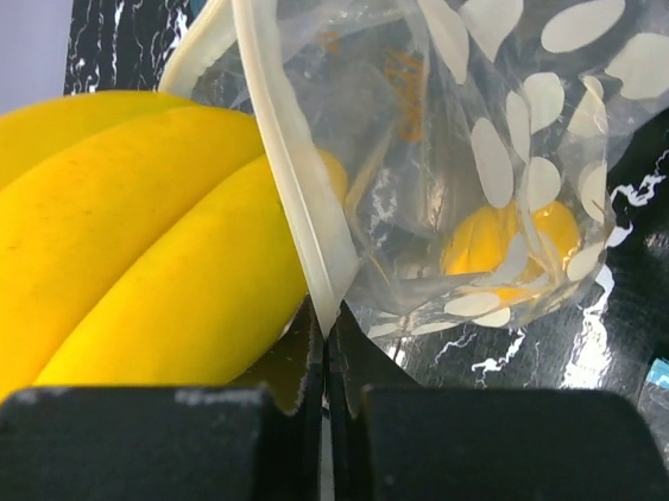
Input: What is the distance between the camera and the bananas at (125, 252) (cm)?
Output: approx. 11 cm
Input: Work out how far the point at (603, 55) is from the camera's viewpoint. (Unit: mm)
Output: approx. 291 mm
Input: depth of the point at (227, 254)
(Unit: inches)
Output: approx. 5 in
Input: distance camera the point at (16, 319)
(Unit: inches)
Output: approx. 4 in
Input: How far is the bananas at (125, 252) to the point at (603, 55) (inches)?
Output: approx. 12 in
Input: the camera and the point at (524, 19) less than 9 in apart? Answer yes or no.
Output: no
